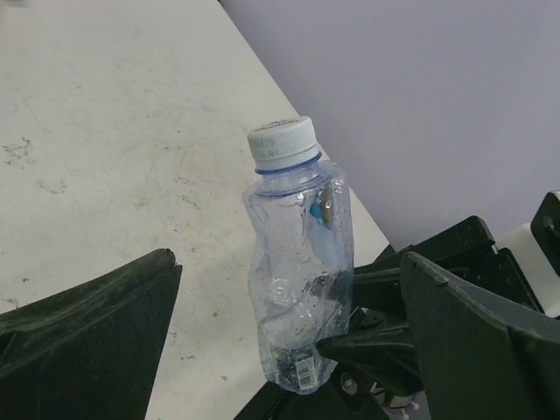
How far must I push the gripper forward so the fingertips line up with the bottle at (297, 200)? ~3.7 cm
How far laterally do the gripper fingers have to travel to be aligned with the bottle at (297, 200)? 0.4 cm right
